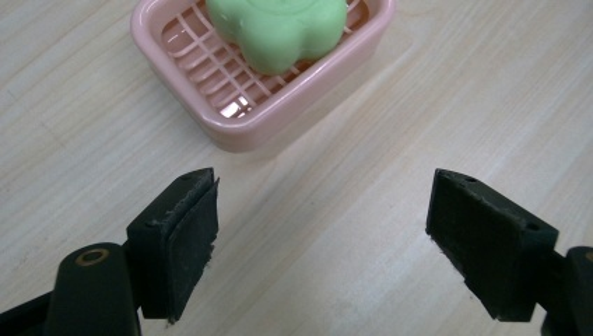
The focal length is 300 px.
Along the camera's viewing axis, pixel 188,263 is 0.074 m out.
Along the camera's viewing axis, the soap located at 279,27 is 0.128 m out.
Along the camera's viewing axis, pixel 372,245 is 0.168 m out.
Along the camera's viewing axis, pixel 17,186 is 0.156 m out.
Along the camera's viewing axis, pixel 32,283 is 0.150 m out.
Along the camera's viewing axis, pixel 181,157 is 0.165 m out.
